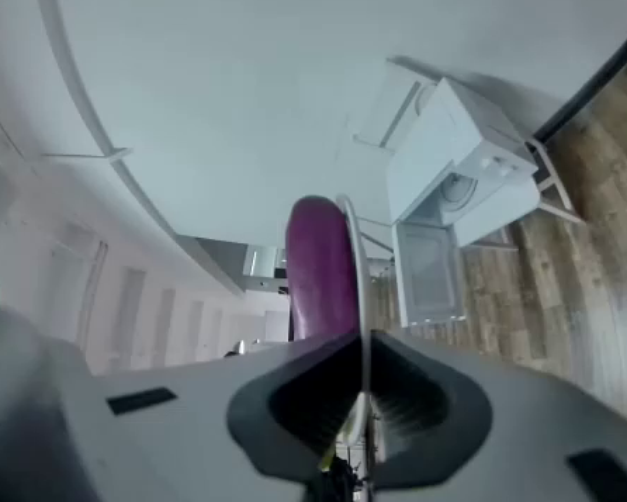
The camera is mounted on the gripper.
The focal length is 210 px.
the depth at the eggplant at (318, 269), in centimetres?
~13.0 centimetres
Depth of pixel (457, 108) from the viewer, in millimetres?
~355 millimetres
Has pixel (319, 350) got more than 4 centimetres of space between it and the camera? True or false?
True
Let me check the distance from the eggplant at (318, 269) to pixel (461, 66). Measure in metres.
~0.746 metres
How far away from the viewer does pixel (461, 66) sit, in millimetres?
~388 millimetres
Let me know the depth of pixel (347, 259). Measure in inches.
~5.1 inches
